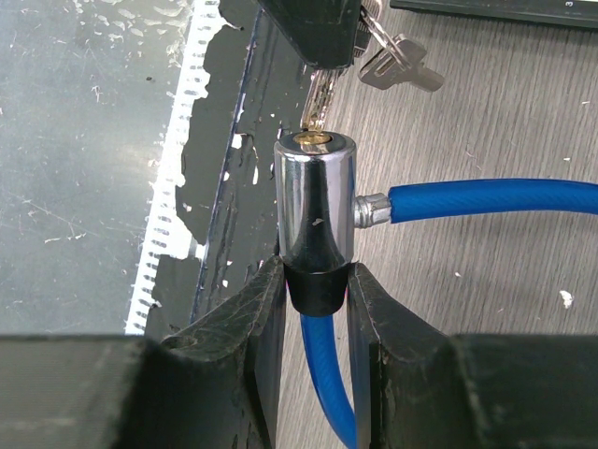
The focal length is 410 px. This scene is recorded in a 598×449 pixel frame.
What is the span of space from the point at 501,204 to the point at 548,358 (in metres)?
0.124

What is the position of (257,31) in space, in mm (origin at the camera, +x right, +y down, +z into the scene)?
(-32, -154, 324)

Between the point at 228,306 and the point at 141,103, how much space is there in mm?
325

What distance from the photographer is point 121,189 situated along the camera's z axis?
0.377 metres

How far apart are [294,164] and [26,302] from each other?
16.70 inches

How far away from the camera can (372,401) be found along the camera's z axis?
74 mm

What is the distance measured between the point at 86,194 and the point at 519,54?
0.381 meters

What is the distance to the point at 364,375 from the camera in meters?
0.085

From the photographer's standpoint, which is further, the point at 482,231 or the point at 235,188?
the point at 235,188

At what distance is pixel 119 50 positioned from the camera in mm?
387

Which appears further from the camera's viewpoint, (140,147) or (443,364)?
(140,147)

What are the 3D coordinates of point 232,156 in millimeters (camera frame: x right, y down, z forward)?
(-53, -55, 330)

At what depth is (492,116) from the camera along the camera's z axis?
24.9 centimetres

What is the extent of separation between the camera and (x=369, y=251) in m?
0.279

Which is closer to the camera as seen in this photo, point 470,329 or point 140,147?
point 470,329

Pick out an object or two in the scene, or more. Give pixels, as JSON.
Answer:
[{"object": "blue cable", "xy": [534, 197]}]

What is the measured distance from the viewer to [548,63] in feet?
0.775

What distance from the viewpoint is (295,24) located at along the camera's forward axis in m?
0.100
